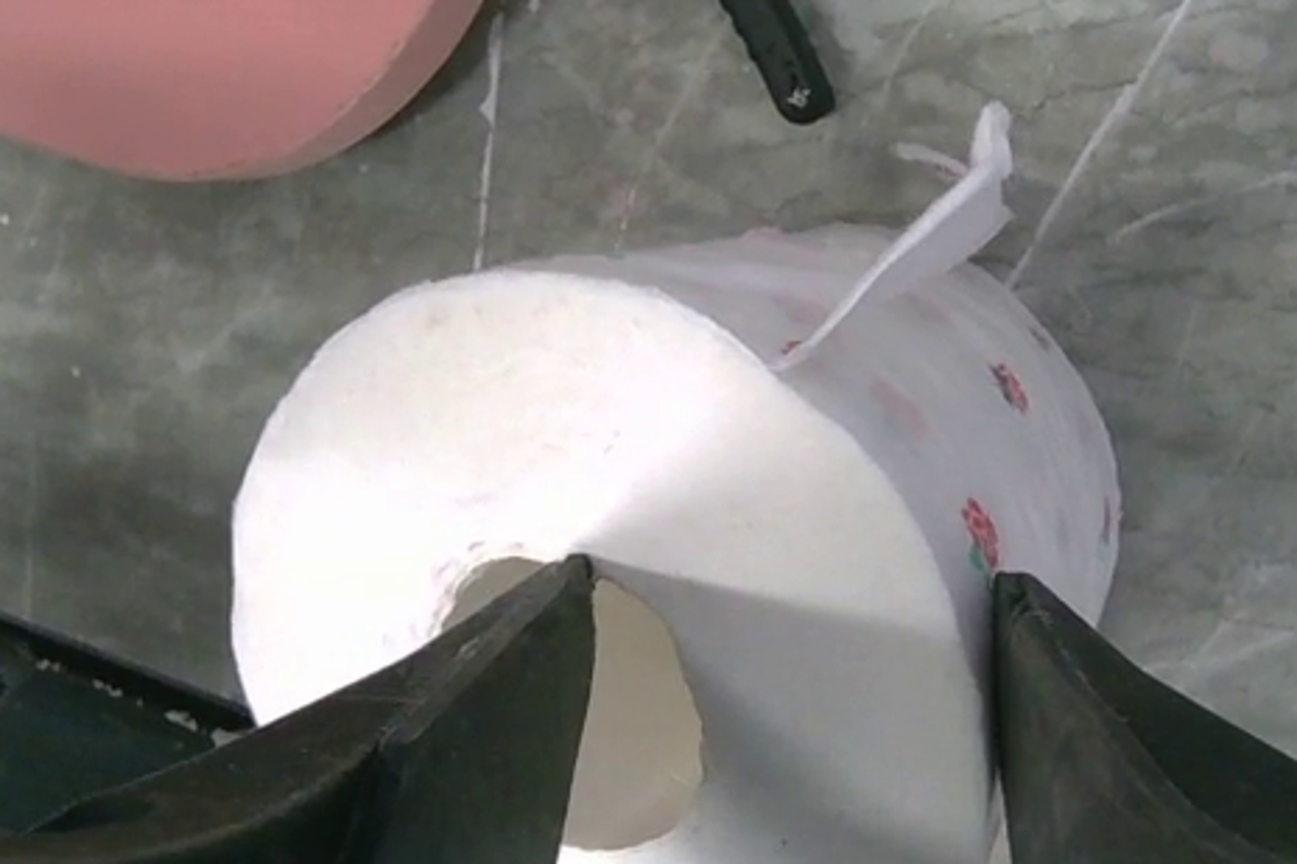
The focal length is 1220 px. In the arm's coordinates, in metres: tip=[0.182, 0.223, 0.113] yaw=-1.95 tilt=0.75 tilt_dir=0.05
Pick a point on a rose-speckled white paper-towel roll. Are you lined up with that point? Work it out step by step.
Rose-speckled white paper-towel roll: at (772, 415)
Going straight down, the gripper lands at: (785, 591)
Gap right in the image ≈ 0.002 m
Gap up in the image ≈ 0.024 m
Image right, in the arm's axes = (cos(yaw), sin(yaw)) = (cos(-1.95), sin(-1.95)) = (-0.370, -0.929)
Image up, in the arm's axes = (-sin(yaw), cos(yaw)) = (0.929, -0.370)
Move = gap right · image right + gap up · image up = 0.002 · (-0.370, -0.929) + 0.024 · (0.929, -0.370) = (0.022, -0.011) m
New position = tip + move = (0.182, 0.223) + (0.022, -0.011) = (0.204, 0.212) m
Distance to move = √(0.022² + (-0.011)²) = 0.025 m
Lined up (within 0.02 m)? 0.025 ≥ 0.02, so no
